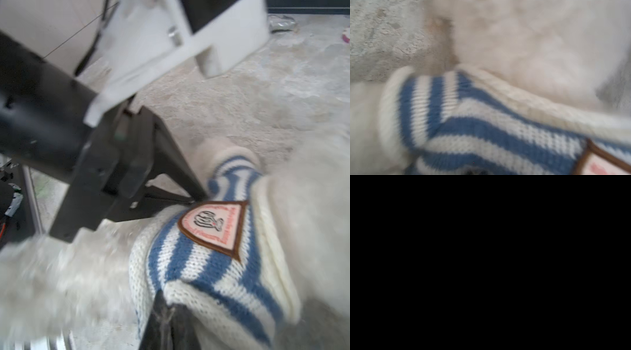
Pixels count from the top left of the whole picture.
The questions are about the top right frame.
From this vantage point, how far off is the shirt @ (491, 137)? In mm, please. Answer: Roughly 79 mm.
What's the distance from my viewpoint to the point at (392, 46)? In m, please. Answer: Roughly 0.129 m.
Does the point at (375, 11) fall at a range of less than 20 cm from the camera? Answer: Yep.
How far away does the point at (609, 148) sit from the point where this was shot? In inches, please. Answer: Roughly 2.8 in.
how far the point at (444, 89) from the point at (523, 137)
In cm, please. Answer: Roughly 4.2 cm.
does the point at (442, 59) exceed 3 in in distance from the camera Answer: Yep.
